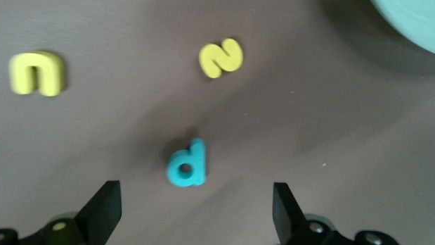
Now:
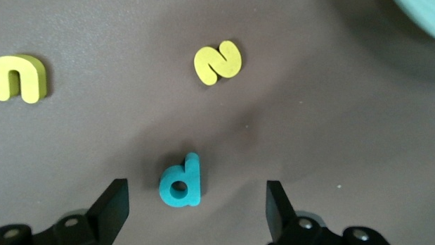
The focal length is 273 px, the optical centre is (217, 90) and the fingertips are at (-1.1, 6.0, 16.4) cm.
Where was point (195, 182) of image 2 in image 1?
[200, 164]
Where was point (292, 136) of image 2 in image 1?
[285, 122]
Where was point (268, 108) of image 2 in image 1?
[265, 98]
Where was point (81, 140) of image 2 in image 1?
[95, 129]
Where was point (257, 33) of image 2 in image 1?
[254, 30]
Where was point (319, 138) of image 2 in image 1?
[308, 123]
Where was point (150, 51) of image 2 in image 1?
[158, 47]
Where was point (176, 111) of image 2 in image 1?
[183, 101]
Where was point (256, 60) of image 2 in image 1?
[254, 56]
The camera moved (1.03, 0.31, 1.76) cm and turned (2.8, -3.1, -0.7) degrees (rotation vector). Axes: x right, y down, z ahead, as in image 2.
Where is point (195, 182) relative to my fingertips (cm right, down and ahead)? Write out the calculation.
In image 1: (200, 164)
Lens distortion: small
Corrected for the turn = (200, 164) rotated by (-2.8, 3.1, 0.7) degrees = (214, 178)
Parallax in x = 214 - 195 = 19 px
Pixels from centre = 214 - 217 = -3 px
Depth = (focal length * move right - pixels from centre * move ahead) / parallax = (273 * 1.03 - (-3) * 1.76) / 19 = (281.19 - (-5.28)) / 19 = 286.47 / 19 = 15.1 cm
Right of the camera = (x - centre x) * depth / focal length = (195 - 217) * 15.1 / 273 = -1.2 cm
Down from the camera = (y - centre y) * depth / focal length = (182 - 90) * 15.1 / 273 = 5.1 cm
From the fingertips = (right, down, depth) - fingertips = (-1.2, 5.1, 15.1) - (-1.1, 6.0, 16.4) = (-0.1, -0.9, -1.3) cm
Between the fingers? maybe
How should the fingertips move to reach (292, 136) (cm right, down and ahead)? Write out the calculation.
In image 1: (285, 122)
Lens distortion: small
Corrected for the turn = (285, 122) rotated by (-2.8, 3.1, 0.7) degrees = (301, 137)
Parallax in x = 301 - 292 = 9 px, too small to triangulate
Depth by eye ~ 16.3 cm
Right of the camera = (x - centre x) * depth / focal length = (292 - 217) * 16.3 / 273 = 4.5 cm
Down from the camera = (y - centre y) * depth / focal length = (136 - 90) * 16.3 / 273 = 2.7 cm
From the fingertips = (right, down, depth) - fingertips = (4.5, 2.7, 16.3) - (-1.1, 6.0, 16.4) = (5.6, -3.3, -0.1) cm
Between the fingers? no
